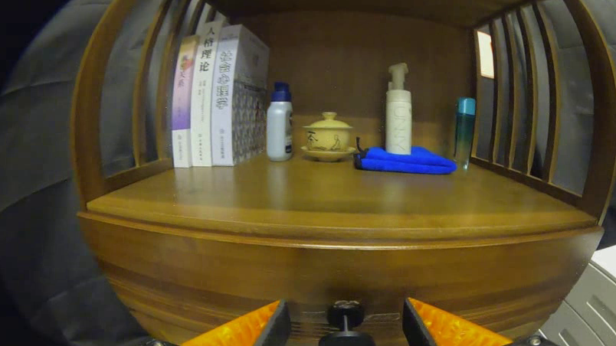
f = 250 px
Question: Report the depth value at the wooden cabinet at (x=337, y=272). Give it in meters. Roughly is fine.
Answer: approx. 0.14 meters

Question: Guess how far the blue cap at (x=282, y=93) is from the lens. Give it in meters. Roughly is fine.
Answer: approx. 0.36 meters

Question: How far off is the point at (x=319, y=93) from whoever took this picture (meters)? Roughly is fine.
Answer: approx. 0.47 meters

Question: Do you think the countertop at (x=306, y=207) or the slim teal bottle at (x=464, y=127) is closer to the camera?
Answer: the countertop

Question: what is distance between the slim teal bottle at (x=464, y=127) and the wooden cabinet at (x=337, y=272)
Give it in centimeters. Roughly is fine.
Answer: approx. 37 centimeters

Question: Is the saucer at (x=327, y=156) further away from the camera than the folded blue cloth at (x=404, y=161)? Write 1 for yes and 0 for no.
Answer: 1

